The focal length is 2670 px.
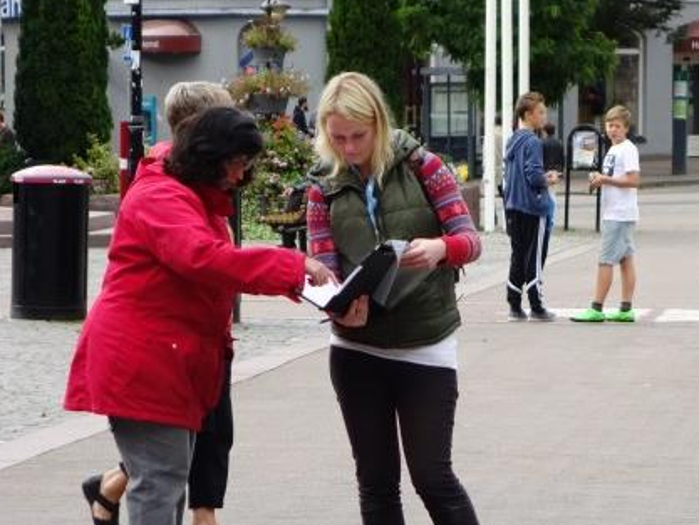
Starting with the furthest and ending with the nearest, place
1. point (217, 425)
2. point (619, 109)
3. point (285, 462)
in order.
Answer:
point (619, 109)
point (285, 462)
point (217, 425)

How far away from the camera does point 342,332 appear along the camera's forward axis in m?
7.57

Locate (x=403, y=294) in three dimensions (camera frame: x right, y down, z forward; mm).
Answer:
(150, 89, 7451)

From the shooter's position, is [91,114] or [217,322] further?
[91,114]

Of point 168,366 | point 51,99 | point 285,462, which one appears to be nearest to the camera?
point 168,366

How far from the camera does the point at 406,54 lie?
45.6 metres

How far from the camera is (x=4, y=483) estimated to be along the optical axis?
1106cm

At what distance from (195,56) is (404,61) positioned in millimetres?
13767

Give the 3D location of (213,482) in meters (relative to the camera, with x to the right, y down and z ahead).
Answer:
(-0.47, 0.77, 9.33)

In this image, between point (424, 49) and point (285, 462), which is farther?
point (424, 49)

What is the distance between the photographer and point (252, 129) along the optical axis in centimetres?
756

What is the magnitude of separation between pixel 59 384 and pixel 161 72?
44056 millimetres

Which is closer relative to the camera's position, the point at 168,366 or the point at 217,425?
the point at 168,366

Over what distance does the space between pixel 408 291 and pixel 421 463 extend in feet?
1.68

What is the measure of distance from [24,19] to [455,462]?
1307 inches

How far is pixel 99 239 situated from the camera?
33.3 m

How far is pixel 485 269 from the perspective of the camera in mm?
28257

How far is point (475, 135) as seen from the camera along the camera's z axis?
179 feet

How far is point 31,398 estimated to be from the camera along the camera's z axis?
569 inches

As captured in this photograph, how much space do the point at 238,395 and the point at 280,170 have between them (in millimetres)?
15945

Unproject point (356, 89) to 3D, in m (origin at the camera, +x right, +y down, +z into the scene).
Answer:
(0.02, -0.48, 7.49)

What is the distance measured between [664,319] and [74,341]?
5089mm

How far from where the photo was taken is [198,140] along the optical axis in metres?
7.56
